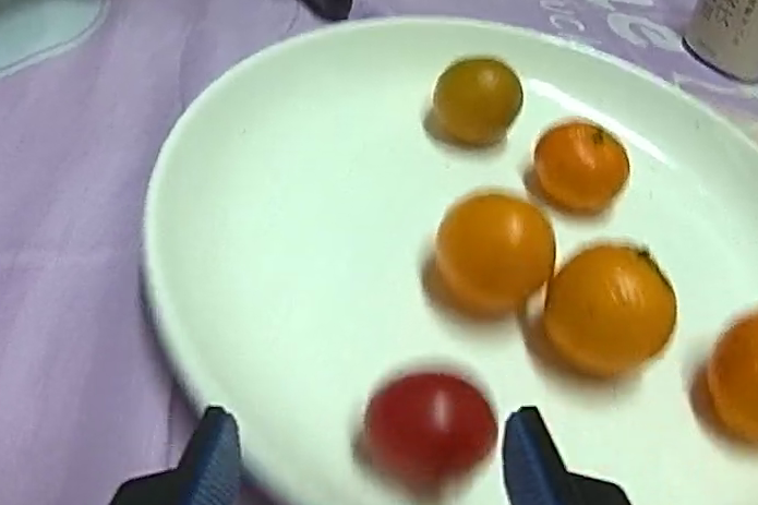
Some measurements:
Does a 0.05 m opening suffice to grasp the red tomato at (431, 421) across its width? Yes.
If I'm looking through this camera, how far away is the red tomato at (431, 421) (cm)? 14.9 cm.
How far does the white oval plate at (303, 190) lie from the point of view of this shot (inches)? 9.3 in.
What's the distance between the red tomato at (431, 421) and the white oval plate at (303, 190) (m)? 0.112 m.
